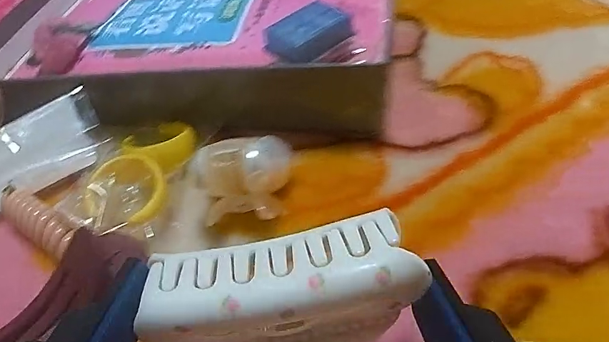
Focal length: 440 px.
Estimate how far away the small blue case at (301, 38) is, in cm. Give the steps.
True span ≈ 4.8 cm
Edges: (272, 56), (347, 12)
Span in pixels = √((347 − 272)² + (56 − 12)²) = 87 px
Distance = focal length × true span / span in pixels = 440 × 4.8 / 87 = 24.3 cm
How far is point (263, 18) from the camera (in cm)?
28.7
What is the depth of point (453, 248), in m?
0.157
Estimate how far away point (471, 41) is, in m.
0.246
